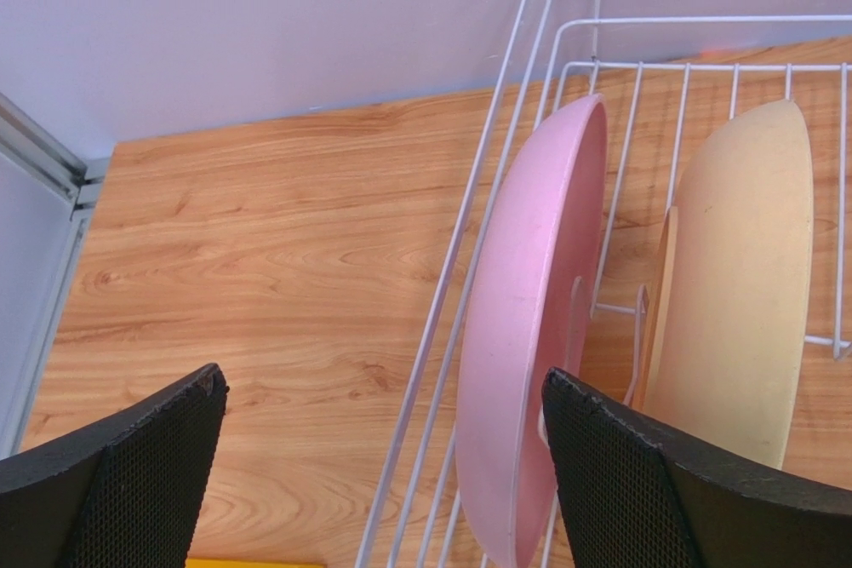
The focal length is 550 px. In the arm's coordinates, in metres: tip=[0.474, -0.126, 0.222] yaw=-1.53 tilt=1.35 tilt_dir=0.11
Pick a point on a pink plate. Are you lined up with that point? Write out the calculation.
Pink plate: pixel (528, 345)
Going straight down, the gripper lands at: (474, 496)
Offset right in the image ≈ 0.039 m
Offset up in the image ≈ 0.009 m
Image right, in the arm's axes = (cos(yaw), sin(yaw)) = (cos(-1.53), sin(-1.53)) = (0.041, -0.999)
Image up, in the arm's axes = (-sin(yaw), cos(yaw)) = (0.999, 0.041)
Move = offset right × image right + offset up × image up = 0.039 × (0.041, -0.999) + 0.009 × (0.999, 0.041) = (0.011, -0.039) m
Goal = tip + move = (0.474, -0.126) + (0.011, -0.039) = (0.485, -0.165) m
Length of the move = √(0.011² + (-0.039)²) = 0.041 m
Lined up (within 0.02 m)? 0.041 ≥ 0.02, so no
